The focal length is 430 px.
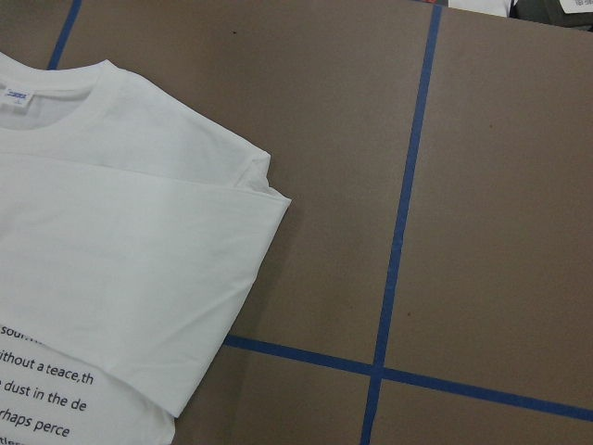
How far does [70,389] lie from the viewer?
1.269 feet

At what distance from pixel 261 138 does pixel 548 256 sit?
30.7 centimetres

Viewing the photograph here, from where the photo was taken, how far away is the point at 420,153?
44.1 centimetres

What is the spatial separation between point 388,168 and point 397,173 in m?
0.010

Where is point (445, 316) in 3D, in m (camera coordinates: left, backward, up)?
(-0.138, -0.402, -0.090)

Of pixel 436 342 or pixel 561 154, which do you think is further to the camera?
pixel 561 154

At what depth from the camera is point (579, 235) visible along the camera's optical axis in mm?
420

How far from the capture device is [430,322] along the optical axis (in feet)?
1.315

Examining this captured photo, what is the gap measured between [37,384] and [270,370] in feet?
0.694

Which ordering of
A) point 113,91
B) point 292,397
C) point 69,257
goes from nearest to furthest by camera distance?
point 292,397, point 69,257, point 113,91

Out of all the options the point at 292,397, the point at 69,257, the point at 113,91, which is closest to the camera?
the point at 292,397

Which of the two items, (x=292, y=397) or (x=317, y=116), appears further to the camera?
(x=317, y=116)

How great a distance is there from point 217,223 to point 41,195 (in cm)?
18.2

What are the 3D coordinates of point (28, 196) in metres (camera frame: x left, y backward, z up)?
(0.271, -0.430, 0.025)

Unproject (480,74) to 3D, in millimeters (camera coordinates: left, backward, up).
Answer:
(-197, -462, 158)

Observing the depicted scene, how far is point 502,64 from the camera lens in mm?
465

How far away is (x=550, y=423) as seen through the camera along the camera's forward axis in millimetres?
379

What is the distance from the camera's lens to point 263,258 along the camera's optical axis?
1.367ft

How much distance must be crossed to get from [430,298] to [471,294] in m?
0.039

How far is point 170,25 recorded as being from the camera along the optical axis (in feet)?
1.571

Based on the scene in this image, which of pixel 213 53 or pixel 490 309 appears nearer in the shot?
pixel 490 309

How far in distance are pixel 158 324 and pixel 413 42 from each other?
1.301 ft

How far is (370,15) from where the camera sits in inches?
18.93
